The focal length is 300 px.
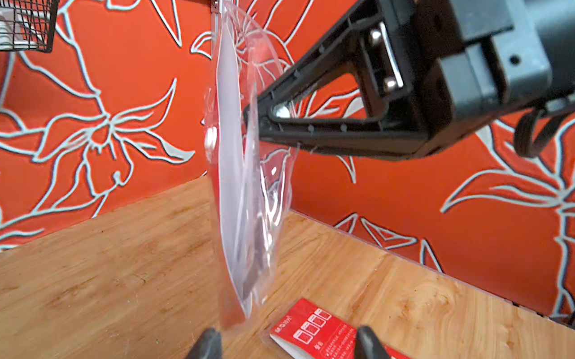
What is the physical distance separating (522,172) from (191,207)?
0.56 m

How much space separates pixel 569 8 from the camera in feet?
0.36

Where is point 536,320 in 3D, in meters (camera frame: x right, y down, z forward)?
(0.327, 0.174, 0.404)

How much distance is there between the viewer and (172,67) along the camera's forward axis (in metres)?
0.62

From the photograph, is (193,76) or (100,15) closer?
(100,15)

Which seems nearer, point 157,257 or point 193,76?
point 157,257

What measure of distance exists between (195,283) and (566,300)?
548 millimetres

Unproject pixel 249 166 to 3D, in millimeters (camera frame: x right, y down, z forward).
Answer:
(-17, -6, 136)

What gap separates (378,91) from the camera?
0.433 ft

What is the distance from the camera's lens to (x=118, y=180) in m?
0.58

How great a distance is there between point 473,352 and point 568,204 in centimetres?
24.8

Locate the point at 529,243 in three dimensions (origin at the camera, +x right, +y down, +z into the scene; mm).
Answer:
(371, 91, 466)

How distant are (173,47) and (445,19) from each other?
2.016 feet

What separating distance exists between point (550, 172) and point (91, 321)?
24.55 inches

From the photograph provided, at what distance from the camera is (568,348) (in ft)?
1.21

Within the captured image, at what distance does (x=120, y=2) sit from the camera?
0.50 meters

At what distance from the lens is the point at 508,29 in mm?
94

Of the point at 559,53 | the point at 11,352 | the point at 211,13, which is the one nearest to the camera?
the point at 559,53

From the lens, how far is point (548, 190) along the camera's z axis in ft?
1.43

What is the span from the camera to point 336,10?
533mm

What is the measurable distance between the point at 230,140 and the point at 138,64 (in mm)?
525

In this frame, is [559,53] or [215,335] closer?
[215,335]

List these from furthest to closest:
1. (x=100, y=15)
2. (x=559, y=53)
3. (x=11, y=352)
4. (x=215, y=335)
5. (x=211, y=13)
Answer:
(x=211, y=13) → (x=100, y=15) → (x=11, y=352) → (x=559, y=53) → (x=215, y=335)
